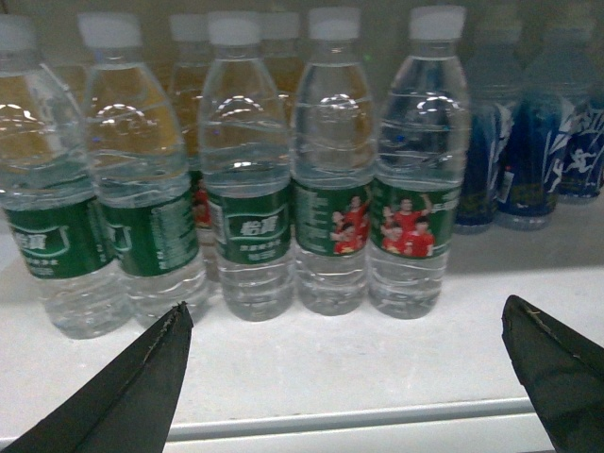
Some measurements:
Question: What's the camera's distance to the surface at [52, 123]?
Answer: 23.2 centimetres.

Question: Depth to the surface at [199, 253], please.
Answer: 29.8 centimetres.

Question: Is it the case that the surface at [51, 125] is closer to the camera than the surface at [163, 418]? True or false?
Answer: False.

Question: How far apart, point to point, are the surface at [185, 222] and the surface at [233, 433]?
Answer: 14.4 centimetres.

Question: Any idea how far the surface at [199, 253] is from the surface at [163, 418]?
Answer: 22.3 centimetres.

